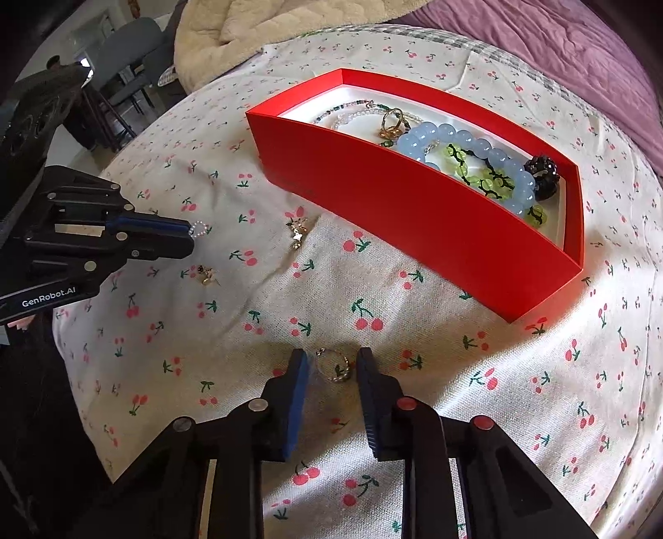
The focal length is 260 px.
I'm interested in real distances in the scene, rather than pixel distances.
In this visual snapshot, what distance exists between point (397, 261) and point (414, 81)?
0.816 ft

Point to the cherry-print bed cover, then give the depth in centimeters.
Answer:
(449, 377), 9.5 centimeters

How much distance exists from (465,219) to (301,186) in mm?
97

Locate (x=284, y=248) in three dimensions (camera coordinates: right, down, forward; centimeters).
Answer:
(-2.7, -2.5, 14.3)

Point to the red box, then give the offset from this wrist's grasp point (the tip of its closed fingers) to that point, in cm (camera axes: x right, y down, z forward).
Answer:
[414,216], offset (3.5, -7.0, -2.4)

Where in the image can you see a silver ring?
(335, 367)

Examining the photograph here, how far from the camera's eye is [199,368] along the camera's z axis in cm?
11.5

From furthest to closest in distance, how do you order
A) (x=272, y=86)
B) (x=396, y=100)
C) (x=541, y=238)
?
(x=272, y=86) → (x=396, y=100) → (x=541, y=238)

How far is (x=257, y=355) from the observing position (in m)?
0.118

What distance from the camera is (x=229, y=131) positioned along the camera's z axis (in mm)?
198

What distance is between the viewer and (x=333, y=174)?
0.118 meters

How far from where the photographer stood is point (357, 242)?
13.8cm

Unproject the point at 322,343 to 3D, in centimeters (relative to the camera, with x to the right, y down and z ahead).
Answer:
(-0.5, 2.4, 12.0)

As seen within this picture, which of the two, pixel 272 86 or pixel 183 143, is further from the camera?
pixel 272 86

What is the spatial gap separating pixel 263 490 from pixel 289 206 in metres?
0.157

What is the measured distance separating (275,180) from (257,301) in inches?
3.33

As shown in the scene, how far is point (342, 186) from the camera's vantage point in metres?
0.122

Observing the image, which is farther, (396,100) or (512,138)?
(396,100)

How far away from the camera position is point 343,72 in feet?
0.460

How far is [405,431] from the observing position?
6.8 cm
